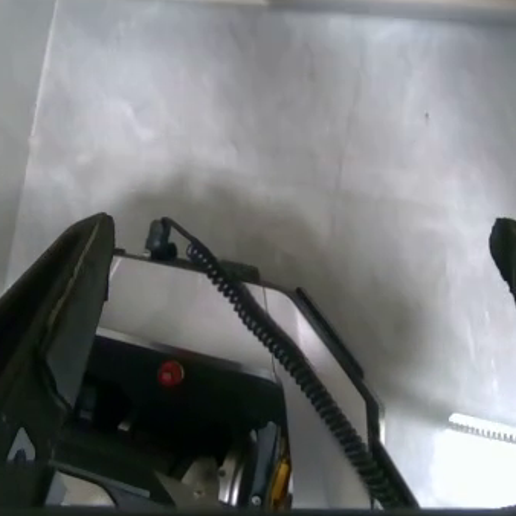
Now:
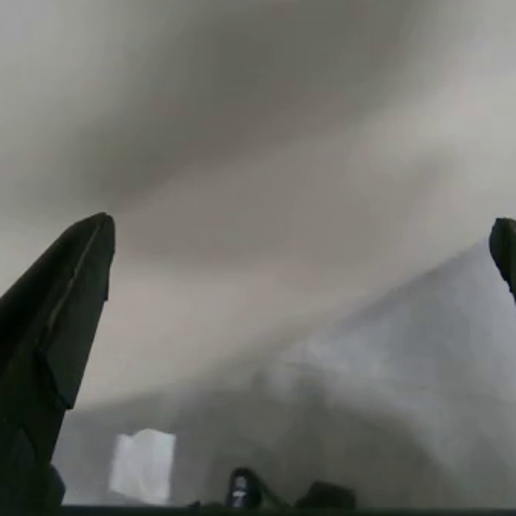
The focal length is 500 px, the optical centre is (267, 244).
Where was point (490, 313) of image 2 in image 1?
[502, 140]
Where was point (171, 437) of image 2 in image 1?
hidden
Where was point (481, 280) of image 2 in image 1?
[497, 110]
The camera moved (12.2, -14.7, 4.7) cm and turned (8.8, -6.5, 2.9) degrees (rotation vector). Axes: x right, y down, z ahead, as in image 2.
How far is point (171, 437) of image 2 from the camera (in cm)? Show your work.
In image 1: hidden, so can't triangulate
Estimated depth ≈ 74.7 cm
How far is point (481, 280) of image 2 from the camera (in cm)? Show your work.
In image 1: (497, 110)
Lens distortion: small
With the camera's turn undone = (497, 110) rotated by (-8.8, 6.5, -2.9) degrees = (556, 171)
Parallax in y = 171 - 280 = -109 px
Pixels from centre = 171 - 244 = -73 px
Depth = (focal length · move down - pixels from centre · move ahead) / parallax = (500 · (-14.7) - (-73) · 4.7) / (-109) = (-7350 - (-343.1)) / (-109) = -7006.9 / (-109) = 64.3 cm
